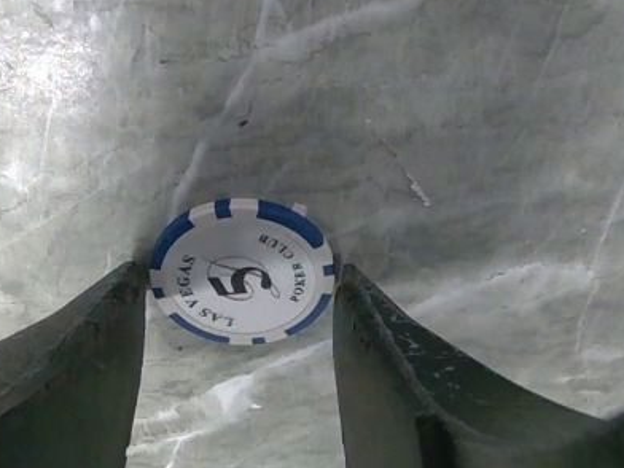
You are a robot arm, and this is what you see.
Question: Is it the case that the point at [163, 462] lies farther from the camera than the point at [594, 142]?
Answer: yes

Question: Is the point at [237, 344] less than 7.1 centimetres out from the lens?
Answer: no

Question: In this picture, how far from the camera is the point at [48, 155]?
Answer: The camera is 13.0 centimetres from the point at [48, 155].

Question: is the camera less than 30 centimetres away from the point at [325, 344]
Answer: yes

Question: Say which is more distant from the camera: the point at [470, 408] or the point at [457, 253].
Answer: The point at [457, 253] is the farther one.

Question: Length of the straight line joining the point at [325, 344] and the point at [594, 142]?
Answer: It comes to 7.5 centimetres.

